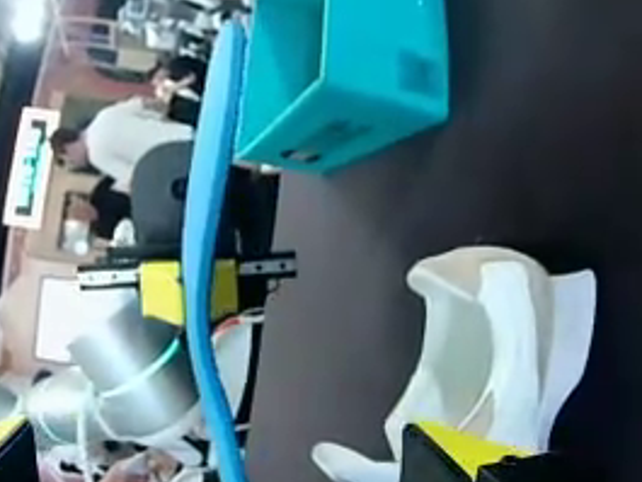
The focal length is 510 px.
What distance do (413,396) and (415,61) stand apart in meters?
0.321

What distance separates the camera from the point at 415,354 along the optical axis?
504mm

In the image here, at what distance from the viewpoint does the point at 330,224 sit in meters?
0.765

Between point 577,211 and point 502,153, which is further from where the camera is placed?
point 502,153

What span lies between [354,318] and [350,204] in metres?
0.161

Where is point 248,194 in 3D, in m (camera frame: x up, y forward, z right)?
(0.181, 1.988, -0.284)

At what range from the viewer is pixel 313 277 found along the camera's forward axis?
801 millimetres

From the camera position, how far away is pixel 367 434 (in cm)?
56.2

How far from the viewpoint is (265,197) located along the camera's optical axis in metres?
1.988

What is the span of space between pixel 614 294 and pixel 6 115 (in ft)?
25.756

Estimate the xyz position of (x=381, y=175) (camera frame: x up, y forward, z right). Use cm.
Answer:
(8.0, 62.6, 7.6)

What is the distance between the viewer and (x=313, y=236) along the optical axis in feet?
2.704

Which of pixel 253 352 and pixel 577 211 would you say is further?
pixel 253 352

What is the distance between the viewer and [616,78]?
0.299 metres

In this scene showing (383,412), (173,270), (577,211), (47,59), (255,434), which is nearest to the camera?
(173,270)

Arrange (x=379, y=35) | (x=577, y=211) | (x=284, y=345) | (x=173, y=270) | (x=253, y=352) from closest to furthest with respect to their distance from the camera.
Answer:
(x=173, y=270)
(x=577, y=211)
(x=379, y=35)
(x=284, y=345)
(x=253, y=352)

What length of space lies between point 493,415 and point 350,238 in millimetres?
450

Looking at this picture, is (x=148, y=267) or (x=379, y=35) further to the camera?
(x=379, y=35)

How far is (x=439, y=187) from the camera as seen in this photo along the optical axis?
0.504 metres

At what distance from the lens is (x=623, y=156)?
293 millimetres

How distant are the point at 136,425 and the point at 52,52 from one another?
23.604ft

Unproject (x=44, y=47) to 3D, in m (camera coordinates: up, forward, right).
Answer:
(2.757, 5.975, -3.732)

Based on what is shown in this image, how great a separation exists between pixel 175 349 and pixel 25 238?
24.347ft
